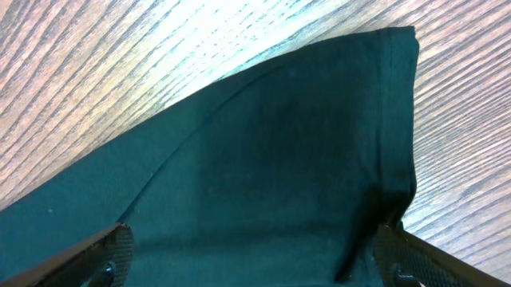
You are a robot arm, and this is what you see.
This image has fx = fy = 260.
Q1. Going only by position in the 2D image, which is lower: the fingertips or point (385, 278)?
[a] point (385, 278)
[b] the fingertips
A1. a

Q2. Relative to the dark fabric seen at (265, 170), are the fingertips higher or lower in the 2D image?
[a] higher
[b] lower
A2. b

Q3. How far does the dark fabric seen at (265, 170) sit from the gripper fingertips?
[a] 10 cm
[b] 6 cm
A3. a

